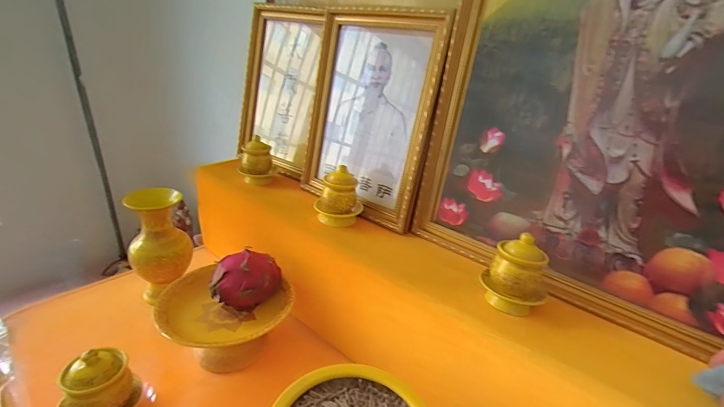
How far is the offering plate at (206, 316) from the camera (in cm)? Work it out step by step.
Endpoints: (283, 278), (213, 373)
Actual span ≈ 19.2 cm
Span in the image = √((283 - 213)² + (373 - 278)²) = 118 px
Focal length ≈ 370 px
Depth = focal length × actual span / span in the image = 370 × 19.2 / 118 = 60.2 cm
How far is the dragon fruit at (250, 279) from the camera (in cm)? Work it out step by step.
Endpoints: (210, 280), (282, 280)
Actual span ≈ 11.7 cm
Span in the image = 282 - 210 = 72 px
Depth = focal length × actual span / span in the image = 370 × 11.7 / 72 = 60.1 cm
